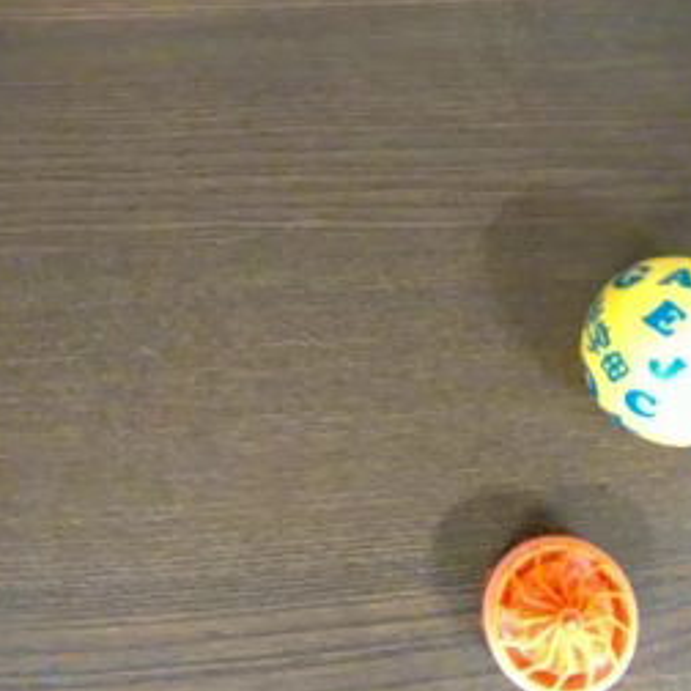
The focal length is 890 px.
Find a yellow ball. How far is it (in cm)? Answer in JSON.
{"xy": [678, 346], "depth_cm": 29.0}
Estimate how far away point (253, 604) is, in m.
0.33
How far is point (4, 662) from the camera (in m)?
0.32
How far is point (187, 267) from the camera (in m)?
0.36
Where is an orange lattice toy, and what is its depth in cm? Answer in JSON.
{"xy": [563, 604], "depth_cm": 29.8}
